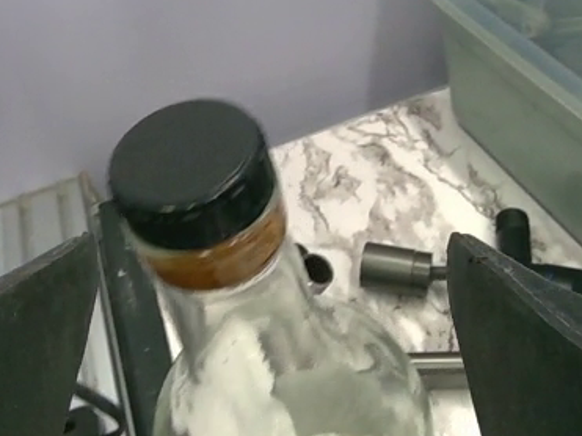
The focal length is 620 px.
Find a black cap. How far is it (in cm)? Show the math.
Pixel: (192, 179)
Edges: (119, 211), (264, 139)
Span in the image = sqrt((264 - 119)^2 + (211 - 139)^2) = 162 px
Real span ≈ 2.6 cm
Depth = focal length * real span / span in the image = 620 * 2.6 / 162 = 10.0 cm
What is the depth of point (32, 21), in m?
0.383
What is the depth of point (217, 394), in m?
0.149
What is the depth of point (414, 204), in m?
0.411
